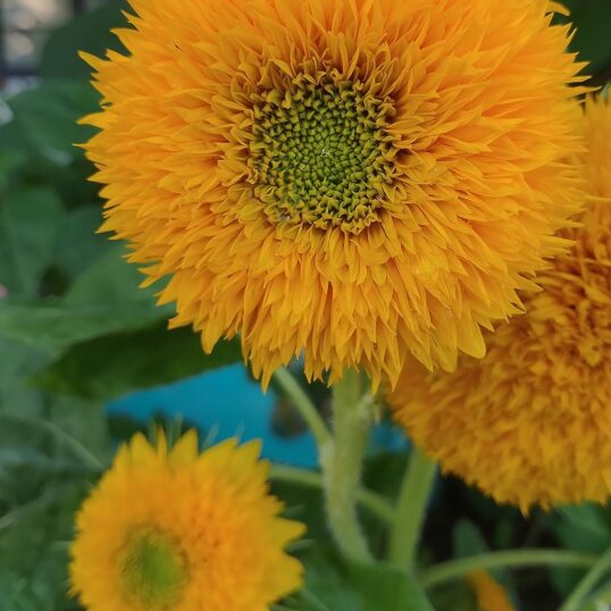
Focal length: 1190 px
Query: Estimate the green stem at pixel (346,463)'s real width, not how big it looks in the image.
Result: 1.2 centimeters
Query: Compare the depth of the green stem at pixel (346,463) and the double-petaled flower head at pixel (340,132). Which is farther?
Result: the green stem
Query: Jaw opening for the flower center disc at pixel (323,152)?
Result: 3.7 centimeters
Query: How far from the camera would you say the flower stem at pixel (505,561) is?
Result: 40.4 centimeters
